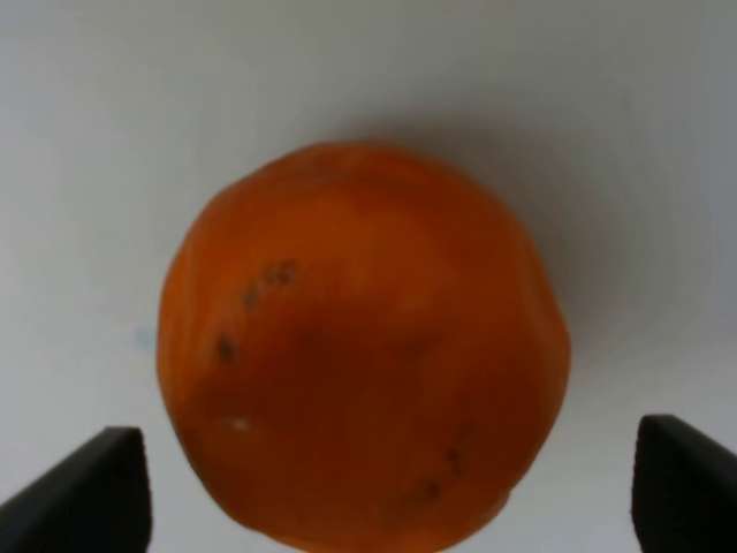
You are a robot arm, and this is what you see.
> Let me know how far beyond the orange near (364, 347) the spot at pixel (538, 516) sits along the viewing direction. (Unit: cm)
6.8 cm
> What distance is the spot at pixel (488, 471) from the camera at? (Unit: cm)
11.4 cm
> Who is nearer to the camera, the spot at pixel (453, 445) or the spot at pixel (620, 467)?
the spot at pixel (453, 445)
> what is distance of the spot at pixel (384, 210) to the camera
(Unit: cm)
11.3 cm
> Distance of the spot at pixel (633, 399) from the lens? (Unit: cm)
16.7 cm
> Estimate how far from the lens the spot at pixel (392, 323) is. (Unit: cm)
10.8 cm
